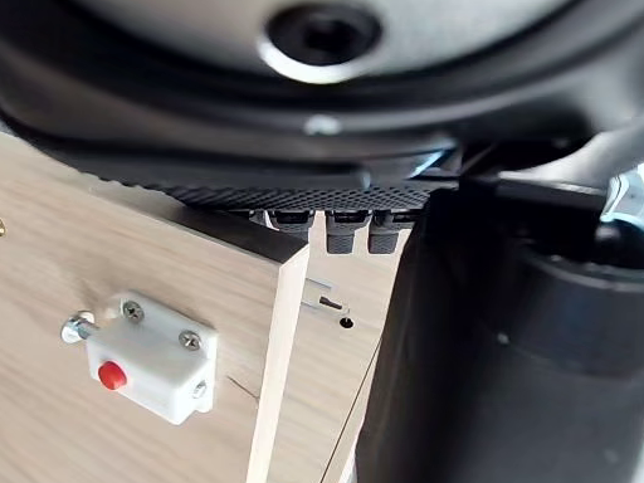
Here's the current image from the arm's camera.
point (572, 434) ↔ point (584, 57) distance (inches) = 1.9
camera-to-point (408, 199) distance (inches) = 3.5
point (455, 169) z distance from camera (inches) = 2.5
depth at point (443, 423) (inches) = 2.1
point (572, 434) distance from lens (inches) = 1.9
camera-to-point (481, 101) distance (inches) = 2.0
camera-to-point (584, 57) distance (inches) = 1.8
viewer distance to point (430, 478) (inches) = 2.1
